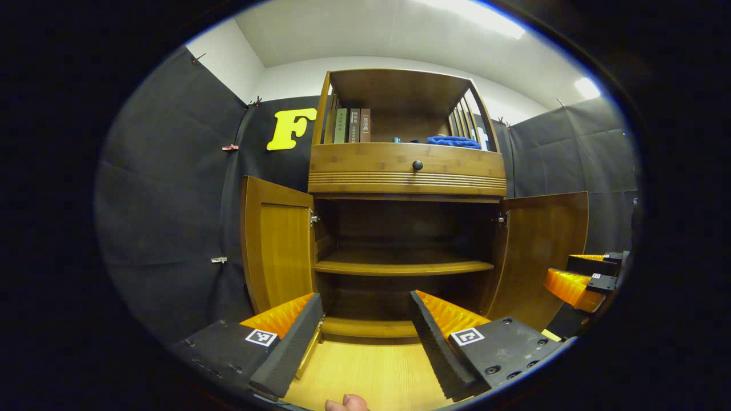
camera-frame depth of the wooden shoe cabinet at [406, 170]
Around 438 mm

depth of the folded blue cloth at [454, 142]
Around 500 mm

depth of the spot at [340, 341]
Around 483 mm

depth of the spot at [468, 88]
Around 500 mm

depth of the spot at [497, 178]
Around 403 mm

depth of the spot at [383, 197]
Around 447 mm

